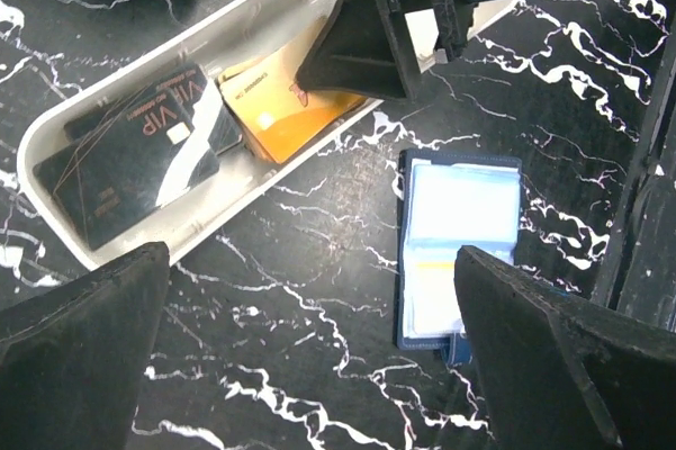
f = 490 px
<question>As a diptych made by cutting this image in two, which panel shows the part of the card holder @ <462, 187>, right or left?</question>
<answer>right</answer>
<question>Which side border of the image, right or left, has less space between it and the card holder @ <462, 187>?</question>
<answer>right</answer>
